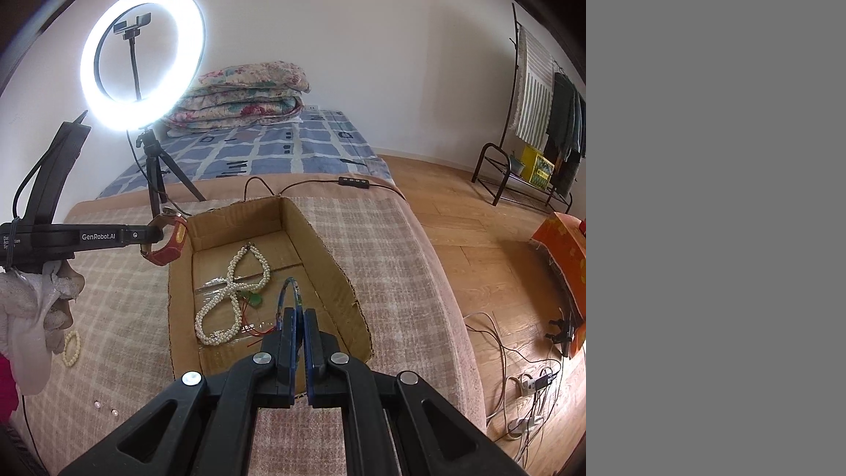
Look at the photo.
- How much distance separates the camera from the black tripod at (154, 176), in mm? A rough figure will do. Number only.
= 328
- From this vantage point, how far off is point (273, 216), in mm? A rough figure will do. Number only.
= 341
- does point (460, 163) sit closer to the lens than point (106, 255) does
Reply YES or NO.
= NO
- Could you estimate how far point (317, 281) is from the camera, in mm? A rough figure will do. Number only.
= 270
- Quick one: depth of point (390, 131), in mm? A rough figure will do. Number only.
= 1341
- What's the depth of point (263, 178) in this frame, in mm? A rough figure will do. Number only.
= 488
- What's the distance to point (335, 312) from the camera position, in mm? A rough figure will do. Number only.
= 239
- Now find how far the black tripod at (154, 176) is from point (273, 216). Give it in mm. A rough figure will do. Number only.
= 231
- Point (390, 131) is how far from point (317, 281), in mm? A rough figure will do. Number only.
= 1552
